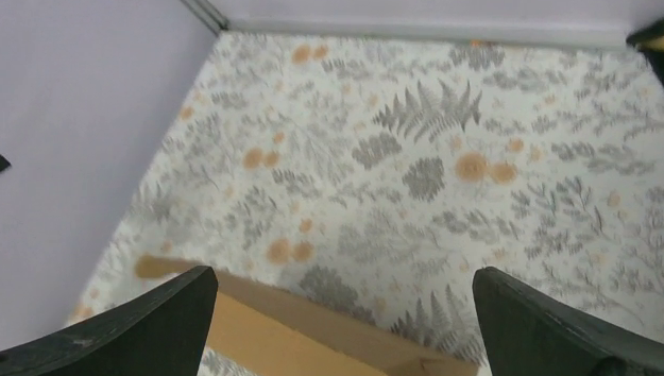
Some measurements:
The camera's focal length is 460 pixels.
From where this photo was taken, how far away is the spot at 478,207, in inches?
21.3 in.
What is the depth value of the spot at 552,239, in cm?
48.7 cm.
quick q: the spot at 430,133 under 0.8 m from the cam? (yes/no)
Yes.
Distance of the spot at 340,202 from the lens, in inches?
25.3 in.
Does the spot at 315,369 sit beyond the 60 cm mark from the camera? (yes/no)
No.
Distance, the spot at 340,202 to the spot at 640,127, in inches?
14.5 in.
